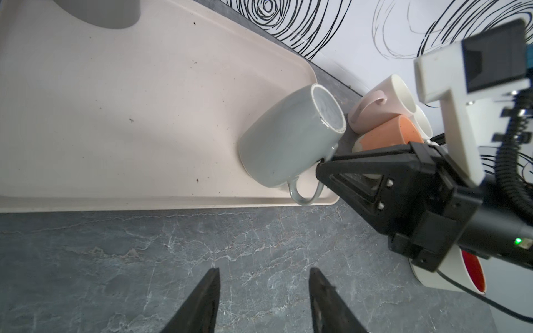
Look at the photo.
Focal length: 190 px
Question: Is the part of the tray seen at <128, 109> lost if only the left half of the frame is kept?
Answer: no

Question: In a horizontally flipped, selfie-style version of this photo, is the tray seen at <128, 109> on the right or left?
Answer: right

